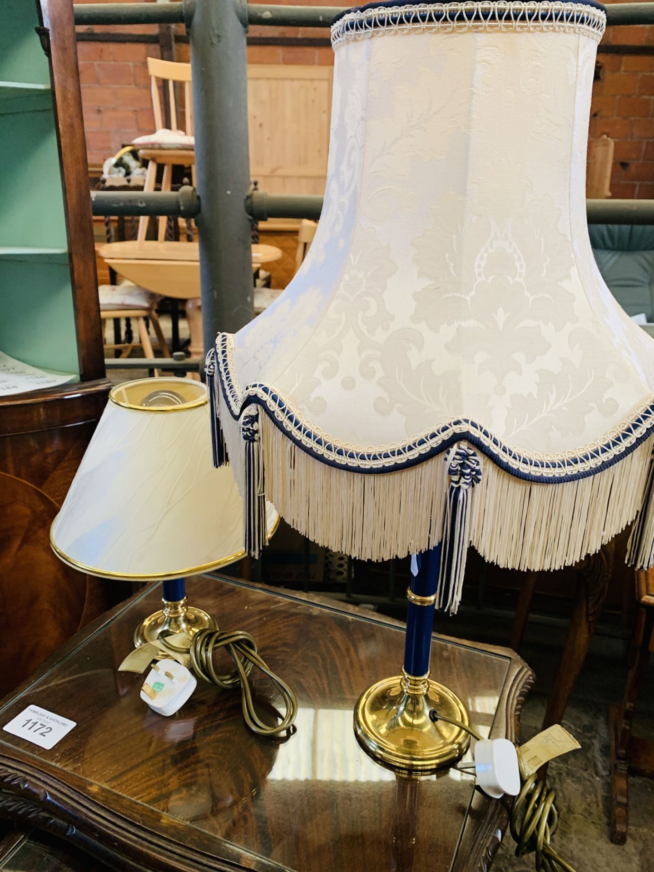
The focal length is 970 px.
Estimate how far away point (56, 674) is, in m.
1.084
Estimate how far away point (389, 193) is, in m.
0.725
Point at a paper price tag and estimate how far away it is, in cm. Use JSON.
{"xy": [547, 747], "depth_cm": 95.1}
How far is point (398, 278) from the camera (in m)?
0.726
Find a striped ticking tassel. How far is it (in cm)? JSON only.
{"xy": [457, 524], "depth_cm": 69.0}
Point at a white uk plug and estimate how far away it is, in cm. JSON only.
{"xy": [497, 767], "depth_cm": 90.4}
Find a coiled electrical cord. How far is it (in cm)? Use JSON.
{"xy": [238, 673], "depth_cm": 104.7}
